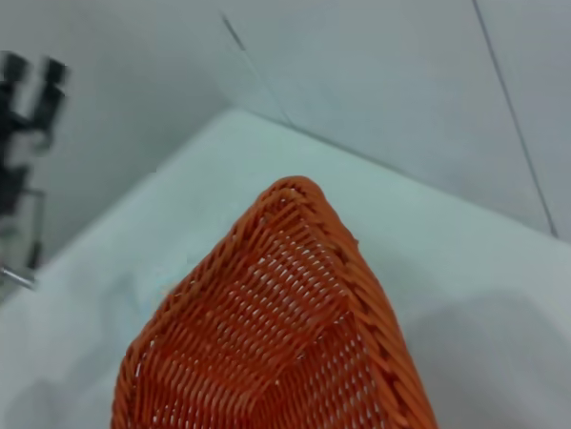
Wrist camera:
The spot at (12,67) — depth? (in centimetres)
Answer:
47.1 centimetres
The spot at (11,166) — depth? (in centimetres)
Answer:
50.9 centimetres
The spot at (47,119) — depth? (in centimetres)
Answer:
53.4 centimetres
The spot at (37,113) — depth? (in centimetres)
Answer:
52.8 centimetres
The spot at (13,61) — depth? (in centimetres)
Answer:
47.0 centimetres
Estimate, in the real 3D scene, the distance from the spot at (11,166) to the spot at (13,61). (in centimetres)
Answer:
9.2 centimetres
